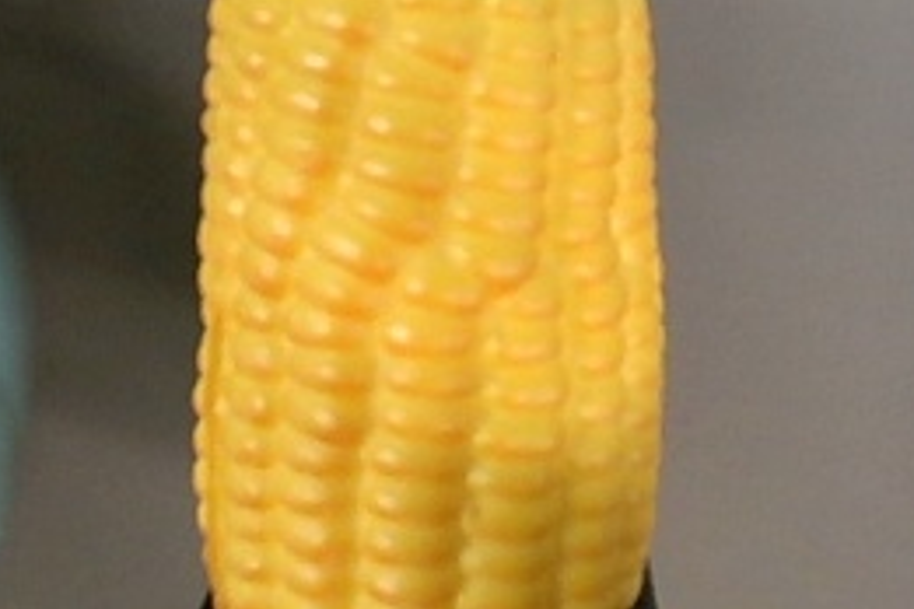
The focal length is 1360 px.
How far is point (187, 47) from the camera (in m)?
0.32
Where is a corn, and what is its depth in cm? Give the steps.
Position in the image: (428, 232)
Edges: (204, 204), (653, 204)
Span in pixels = 653 - 204 = 449 px
Real span ≈ 4.4 cm
Distance = focal length · real span / span in pixels = 1360 · 4.4 / 449 = 13.3 cm
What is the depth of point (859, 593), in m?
0.34
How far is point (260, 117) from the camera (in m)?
0.13
